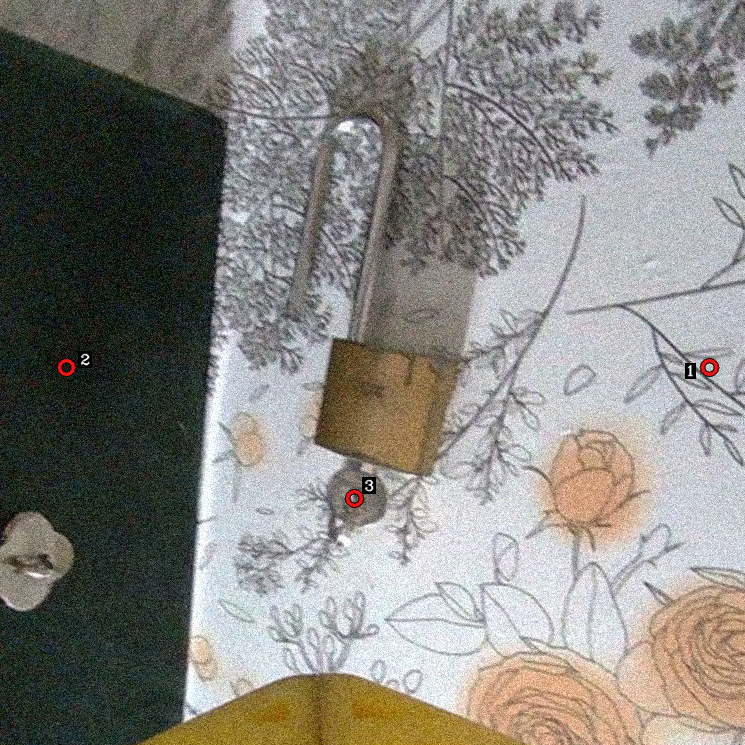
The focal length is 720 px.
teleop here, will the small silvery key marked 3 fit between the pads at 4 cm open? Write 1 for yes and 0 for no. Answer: 1
